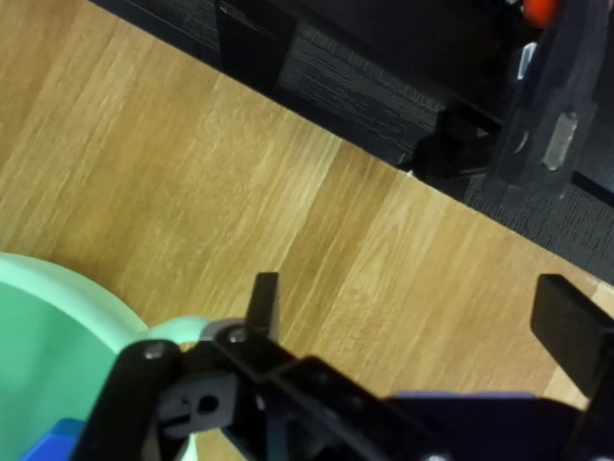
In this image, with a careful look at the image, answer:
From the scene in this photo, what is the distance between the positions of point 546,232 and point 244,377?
3.283 ft

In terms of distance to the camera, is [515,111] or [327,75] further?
[327,75]

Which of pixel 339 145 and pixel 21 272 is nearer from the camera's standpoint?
pixel 21 272

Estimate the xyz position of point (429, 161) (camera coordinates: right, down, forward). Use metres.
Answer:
(0.064, -0.036, 0.244)

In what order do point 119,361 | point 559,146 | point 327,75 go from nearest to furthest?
1. point 119,361
2. point 559,146
3. point 327,75

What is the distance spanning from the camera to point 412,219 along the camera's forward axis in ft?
0.668

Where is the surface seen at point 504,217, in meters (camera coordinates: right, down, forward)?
(0.404, -0.027, 0.945)

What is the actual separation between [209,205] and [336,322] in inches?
2.89

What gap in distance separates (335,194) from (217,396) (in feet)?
0.351

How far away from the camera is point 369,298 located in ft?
0.670

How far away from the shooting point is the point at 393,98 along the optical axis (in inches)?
38.01

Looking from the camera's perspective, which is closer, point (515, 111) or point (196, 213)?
point (515, 111)

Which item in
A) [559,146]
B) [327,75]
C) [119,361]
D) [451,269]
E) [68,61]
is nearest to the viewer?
[119,361]

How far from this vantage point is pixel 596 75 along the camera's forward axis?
149mm

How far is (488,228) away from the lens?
20.8 cm

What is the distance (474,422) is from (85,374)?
0.163 metres

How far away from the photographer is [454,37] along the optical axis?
193mm

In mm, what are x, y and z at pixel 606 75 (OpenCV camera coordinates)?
(129, -67, 199)

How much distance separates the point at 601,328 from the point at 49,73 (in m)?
0.206

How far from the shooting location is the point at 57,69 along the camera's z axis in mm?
184

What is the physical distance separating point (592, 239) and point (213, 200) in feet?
3.320

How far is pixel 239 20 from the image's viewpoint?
1.506 ft

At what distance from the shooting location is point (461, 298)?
209 millimetres
